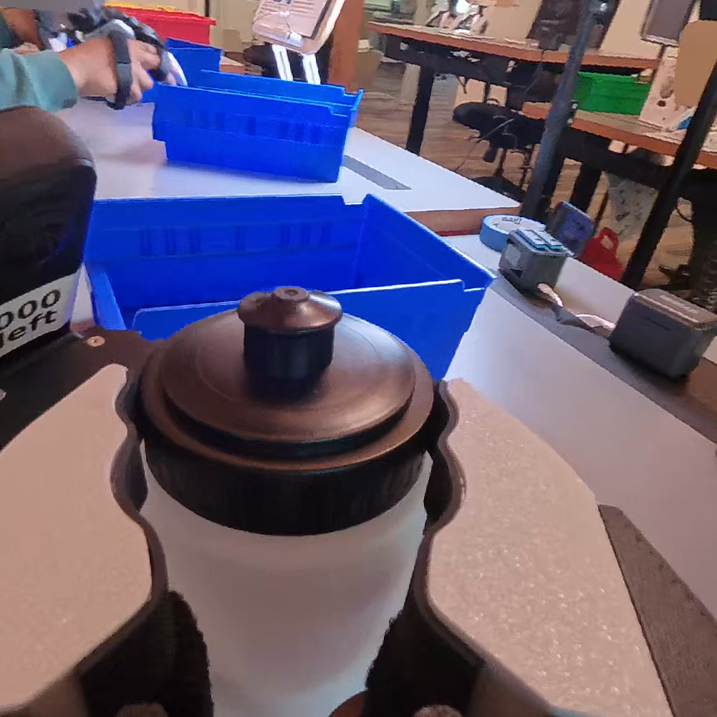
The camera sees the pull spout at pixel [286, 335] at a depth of 11.3 centimetres.
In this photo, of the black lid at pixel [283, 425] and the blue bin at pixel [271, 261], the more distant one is the blue bin.
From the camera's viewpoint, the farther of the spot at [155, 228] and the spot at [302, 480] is the spot at [155, 228].
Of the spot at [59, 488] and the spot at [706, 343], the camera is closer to the spot at [59, 488].
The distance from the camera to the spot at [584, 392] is 55.2 centimetres.
